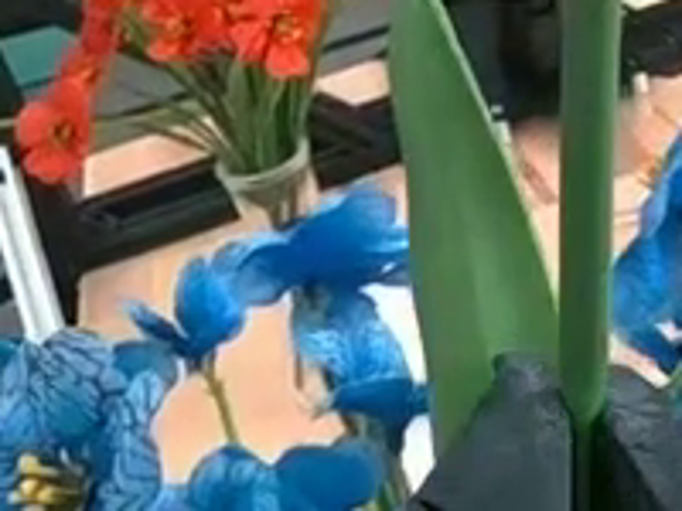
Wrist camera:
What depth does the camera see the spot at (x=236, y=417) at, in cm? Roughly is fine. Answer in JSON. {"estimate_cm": 61}
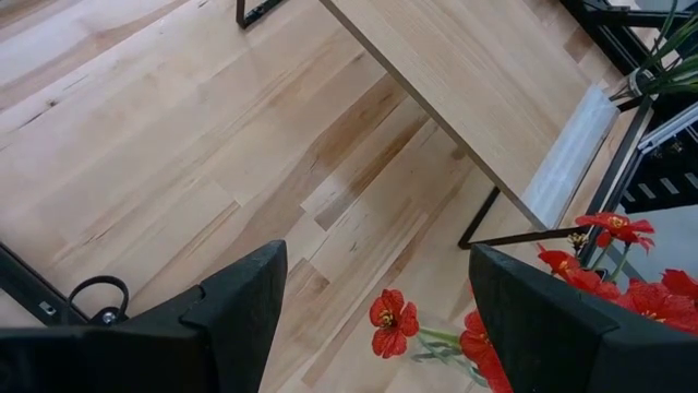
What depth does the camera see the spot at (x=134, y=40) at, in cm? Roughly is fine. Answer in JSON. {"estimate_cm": 39}
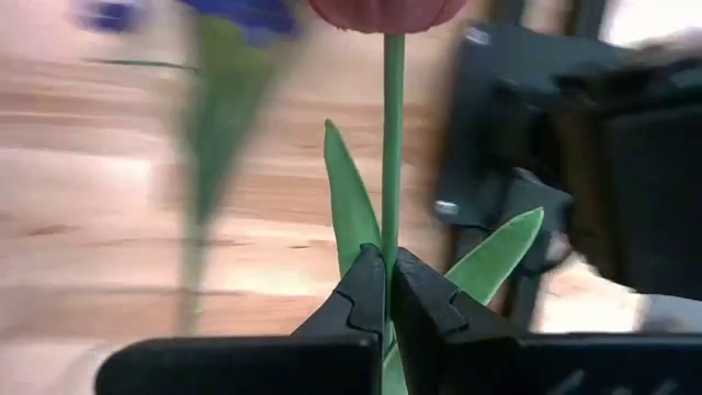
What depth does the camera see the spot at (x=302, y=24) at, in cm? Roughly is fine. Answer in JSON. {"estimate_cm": 23}
